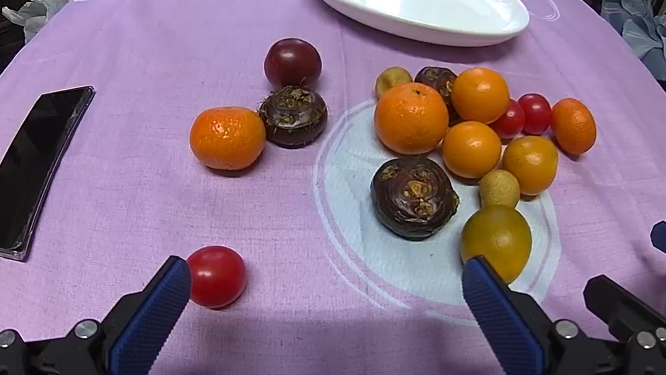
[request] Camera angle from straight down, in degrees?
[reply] Around 33 deg.
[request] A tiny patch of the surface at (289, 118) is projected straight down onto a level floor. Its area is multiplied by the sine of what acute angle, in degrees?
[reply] Around 76 deg.
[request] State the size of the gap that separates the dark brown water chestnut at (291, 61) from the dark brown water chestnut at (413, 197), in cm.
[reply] Around 8.1 cm.
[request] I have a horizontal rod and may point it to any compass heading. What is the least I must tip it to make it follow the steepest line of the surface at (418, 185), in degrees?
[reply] Around 7 deg.
